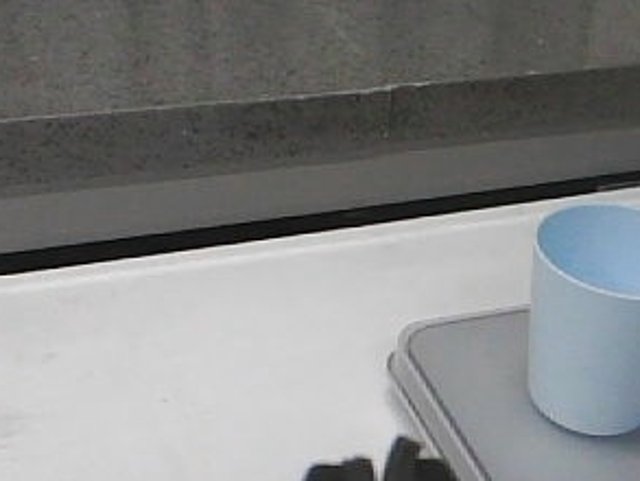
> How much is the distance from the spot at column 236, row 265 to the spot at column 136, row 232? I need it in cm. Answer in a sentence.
The spot at column 136, row 232 lies at a distance from the spot at column 236, row 265 of about 6.2 centimeters.
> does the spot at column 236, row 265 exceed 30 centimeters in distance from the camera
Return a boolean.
true
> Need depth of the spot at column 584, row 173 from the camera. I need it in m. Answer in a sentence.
Measured from the camera, the spot at column 584, row 173 is 0.741 meters away.
